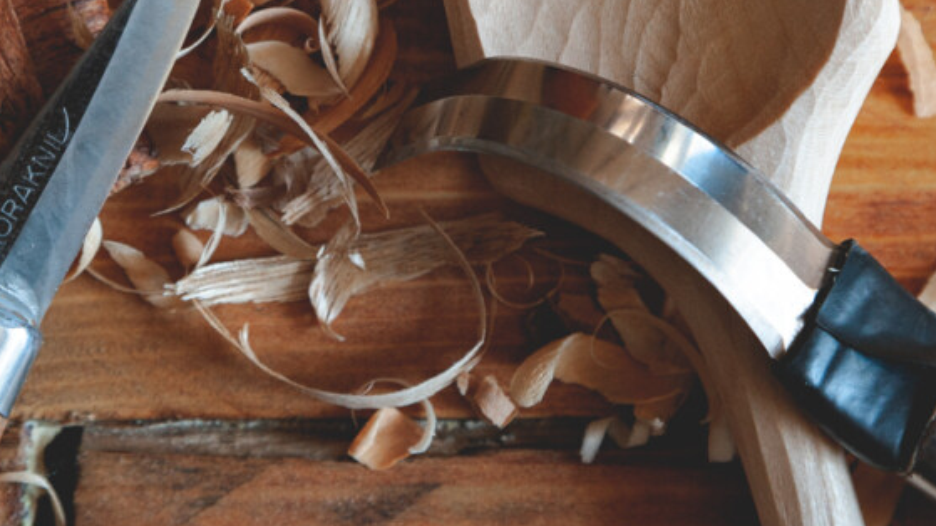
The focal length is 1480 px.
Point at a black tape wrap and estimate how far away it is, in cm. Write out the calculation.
Location: (873, 362)
Edge pixels: (846, 243), (898, 471)
Size in the image = √((898 − 846)² + (471 − 243)²) = 234 px
Actual size ≈ 2.4 cm
Distance from the camera = focal length × actual size ÷ size in the image = 1480 × 2.4 ÷ 234 = 15.2 cm
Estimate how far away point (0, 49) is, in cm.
15.5
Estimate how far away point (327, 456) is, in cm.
17.0
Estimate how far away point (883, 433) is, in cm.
15.0
